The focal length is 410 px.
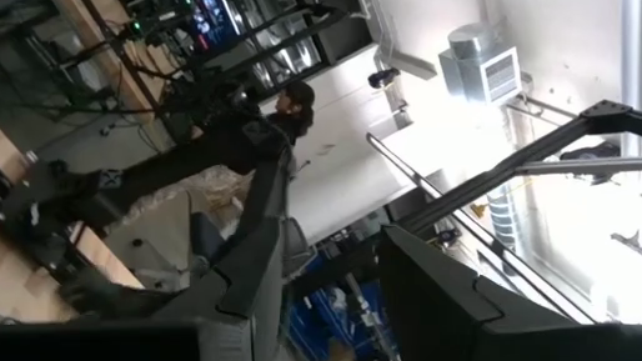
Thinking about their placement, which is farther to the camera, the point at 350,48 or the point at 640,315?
the point at 350,48

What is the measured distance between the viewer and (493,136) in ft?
12.421

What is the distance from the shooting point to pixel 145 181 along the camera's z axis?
2.005 ft

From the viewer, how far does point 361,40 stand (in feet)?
19.086

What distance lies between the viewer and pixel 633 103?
184.3 cm

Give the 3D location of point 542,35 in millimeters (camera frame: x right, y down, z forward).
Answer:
(1596, -1046, 2956)

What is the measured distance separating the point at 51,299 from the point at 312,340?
5575mm

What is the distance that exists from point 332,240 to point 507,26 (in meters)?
3.387

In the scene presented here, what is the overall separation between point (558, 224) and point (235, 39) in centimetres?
321.1

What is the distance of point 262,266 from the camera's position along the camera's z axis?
78 mm

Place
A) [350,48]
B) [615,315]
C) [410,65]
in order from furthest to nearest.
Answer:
[350,48] > [410,65] > [615,315]

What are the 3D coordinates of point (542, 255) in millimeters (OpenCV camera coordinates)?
(2141, 725, 4008)

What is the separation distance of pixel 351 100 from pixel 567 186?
117.63 inches

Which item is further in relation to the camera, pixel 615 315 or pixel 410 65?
pixel 410 65

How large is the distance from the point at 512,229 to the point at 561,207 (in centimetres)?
49.7

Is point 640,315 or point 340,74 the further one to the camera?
point 340,74

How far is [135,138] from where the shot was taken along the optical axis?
10.928 feet

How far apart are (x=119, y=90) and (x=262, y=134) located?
148.1 cm

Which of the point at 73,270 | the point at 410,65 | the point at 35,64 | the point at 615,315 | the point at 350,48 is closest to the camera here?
the point at 73,270

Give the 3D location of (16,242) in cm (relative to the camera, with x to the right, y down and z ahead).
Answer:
(-45.8, 9.4, 58.4)

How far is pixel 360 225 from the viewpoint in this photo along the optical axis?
5581mm

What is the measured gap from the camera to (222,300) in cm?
6.5

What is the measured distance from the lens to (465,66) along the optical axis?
10.740 feet
